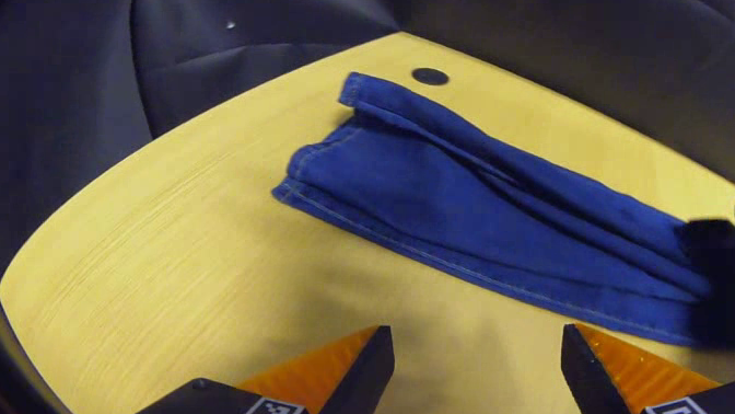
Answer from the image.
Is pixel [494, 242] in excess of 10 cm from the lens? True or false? True
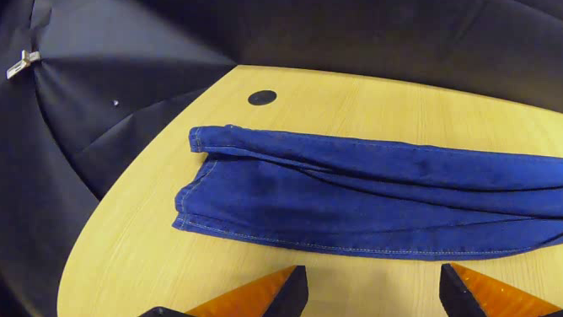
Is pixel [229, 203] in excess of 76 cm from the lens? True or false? False
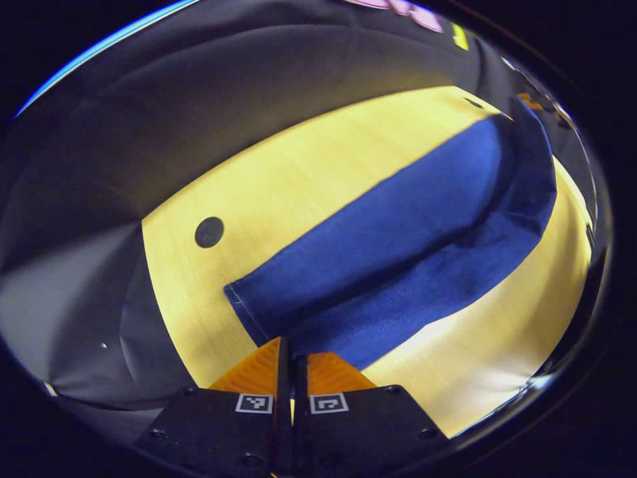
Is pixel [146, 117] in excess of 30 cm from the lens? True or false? False
